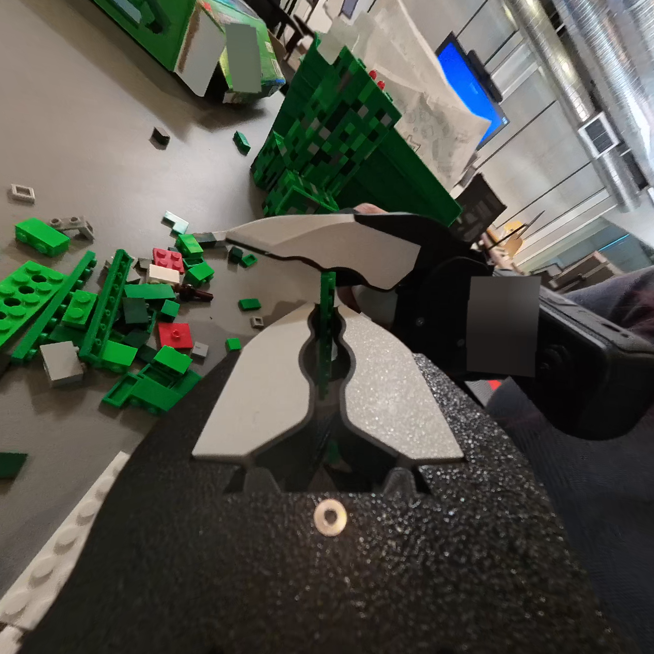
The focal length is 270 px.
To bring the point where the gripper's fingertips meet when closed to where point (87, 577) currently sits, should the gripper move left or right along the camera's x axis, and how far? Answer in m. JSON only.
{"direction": "left", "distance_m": 0.040}

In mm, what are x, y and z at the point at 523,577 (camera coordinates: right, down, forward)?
(31, 39, 43)

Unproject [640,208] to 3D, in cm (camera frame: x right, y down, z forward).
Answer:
(530.9, -201.0, 464.6)

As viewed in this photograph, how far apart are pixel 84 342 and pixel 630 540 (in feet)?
0.974

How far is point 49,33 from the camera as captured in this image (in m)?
0.215

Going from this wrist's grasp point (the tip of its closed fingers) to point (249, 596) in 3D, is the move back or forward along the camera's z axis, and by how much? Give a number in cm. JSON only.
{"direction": "back", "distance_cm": 10.3}

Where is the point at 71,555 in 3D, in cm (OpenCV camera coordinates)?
(-8.5, 7.6, 9.1)

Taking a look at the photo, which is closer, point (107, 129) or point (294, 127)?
point (107, 129)

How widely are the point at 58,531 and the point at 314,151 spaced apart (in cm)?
29.7

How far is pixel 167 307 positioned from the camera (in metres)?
0.154

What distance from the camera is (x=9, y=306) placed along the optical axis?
0.112 meters

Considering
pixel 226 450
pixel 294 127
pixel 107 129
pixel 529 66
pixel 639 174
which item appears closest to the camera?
pixel 226 450

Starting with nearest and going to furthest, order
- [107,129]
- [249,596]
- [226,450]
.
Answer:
1. [249,596]
2. [226,450]
3. [107,129]

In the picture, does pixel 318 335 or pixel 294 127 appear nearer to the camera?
pixel 318 335

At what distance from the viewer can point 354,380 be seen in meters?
0.084

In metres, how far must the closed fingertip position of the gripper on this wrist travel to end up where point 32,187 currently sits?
0.172

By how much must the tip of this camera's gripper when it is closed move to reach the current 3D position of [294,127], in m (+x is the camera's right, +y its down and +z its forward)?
(-0.032, -0.181, 0.117)

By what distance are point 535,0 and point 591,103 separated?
5.564ft

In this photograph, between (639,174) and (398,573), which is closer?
(398,573)

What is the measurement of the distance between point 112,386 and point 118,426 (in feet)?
0.058

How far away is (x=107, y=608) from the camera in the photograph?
0.130 ft

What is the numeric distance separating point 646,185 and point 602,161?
0.752 meters

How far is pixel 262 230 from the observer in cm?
11.4

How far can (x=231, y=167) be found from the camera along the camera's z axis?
0.290 meters

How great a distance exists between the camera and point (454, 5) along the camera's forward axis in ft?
14.694

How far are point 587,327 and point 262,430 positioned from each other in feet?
0.430

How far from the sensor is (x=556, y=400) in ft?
0.373
